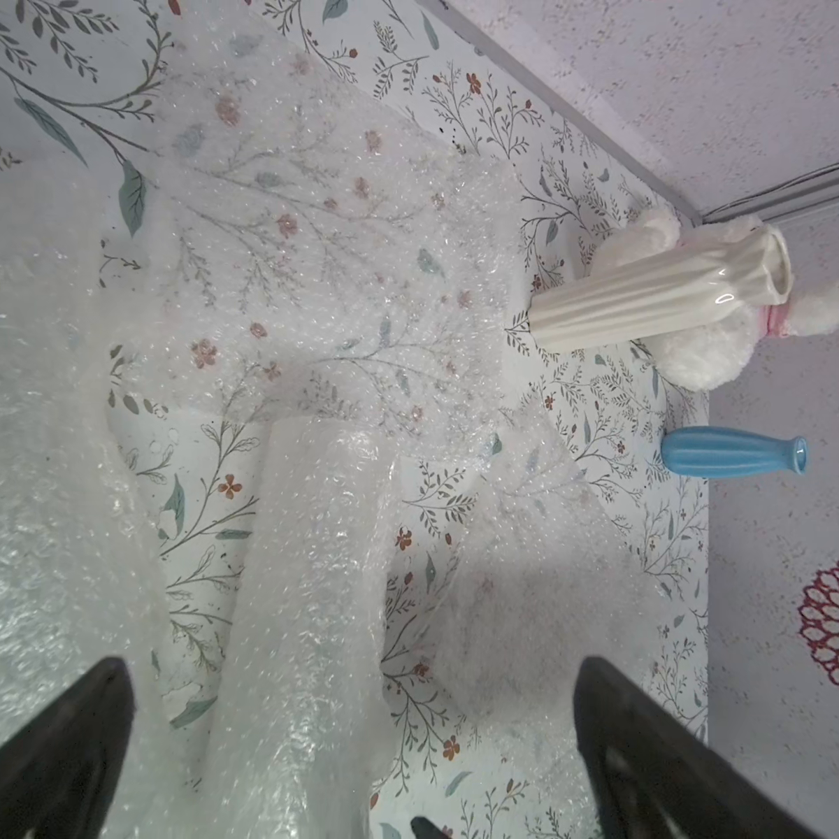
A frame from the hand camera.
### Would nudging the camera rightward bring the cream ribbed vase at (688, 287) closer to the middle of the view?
Yes

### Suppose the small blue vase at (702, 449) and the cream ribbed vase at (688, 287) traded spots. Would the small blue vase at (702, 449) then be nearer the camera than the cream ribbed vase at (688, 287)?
Yes

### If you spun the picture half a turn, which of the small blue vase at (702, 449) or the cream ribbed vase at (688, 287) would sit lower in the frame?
The cream ribbed vase

